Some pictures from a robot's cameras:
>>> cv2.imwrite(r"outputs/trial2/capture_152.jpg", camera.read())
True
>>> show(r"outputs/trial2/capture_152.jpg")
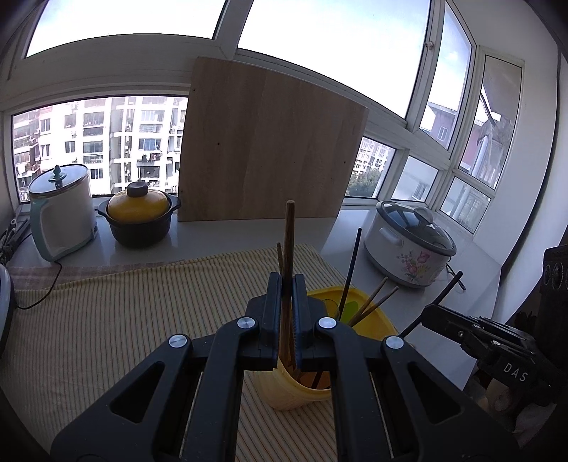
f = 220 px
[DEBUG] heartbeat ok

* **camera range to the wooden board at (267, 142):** 54.2 cm.
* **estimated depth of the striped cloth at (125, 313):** 26.2 cm.
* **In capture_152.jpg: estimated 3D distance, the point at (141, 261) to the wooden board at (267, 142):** 41.5 cm.
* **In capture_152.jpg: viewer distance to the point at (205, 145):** 46.9 cm.
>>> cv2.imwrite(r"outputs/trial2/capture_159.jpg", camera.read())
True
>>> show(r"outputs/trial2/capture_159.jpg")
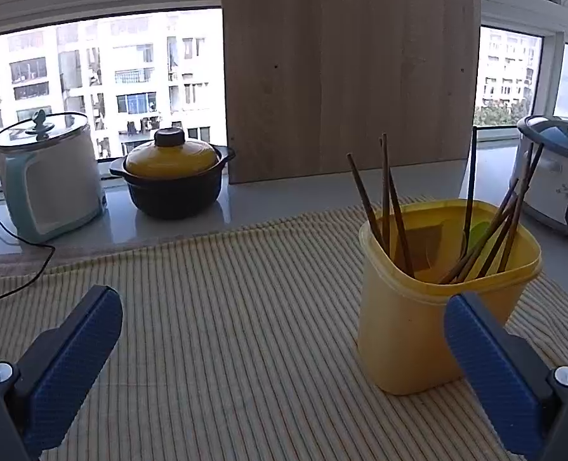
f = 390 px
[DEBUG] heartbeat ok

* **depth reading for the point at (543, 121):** 59.9 cm.
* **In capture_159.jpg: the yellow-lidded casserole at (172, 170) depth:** 54.8 cm.
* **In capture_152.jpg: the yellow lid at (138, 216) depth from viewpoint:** 36.6 cm.
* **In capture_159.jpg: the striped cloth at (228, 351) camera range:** 37.0 cm.
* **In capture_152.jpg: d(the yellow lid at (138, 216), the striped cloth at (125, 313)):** 19.1 cm.
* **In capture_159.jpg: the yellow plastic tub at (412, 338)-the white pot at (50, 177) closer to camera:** The yellow plastic tub.
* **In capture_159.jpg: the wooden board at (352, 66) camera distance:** 66.3 cm.
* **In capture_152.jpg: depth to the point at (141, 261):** 37.5 cm.
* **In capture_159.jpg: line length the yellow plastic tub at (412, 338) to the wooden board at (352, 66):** 54.4 cm.
